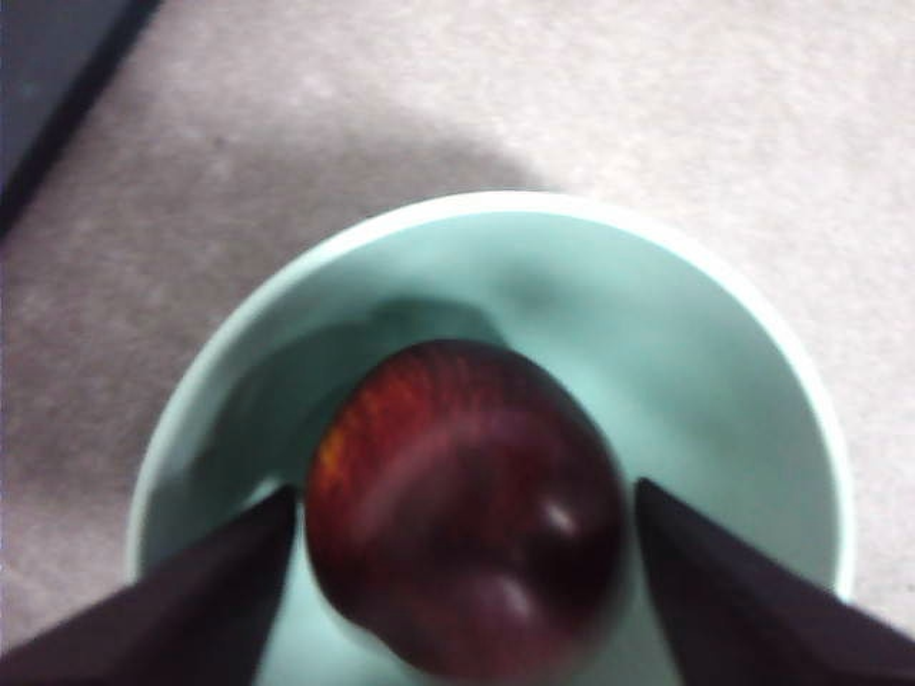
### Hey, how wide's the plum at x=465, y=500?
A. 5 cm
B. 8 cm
A

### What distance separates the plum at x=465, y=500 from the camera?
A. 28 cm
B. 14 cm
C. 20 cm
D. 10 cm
D

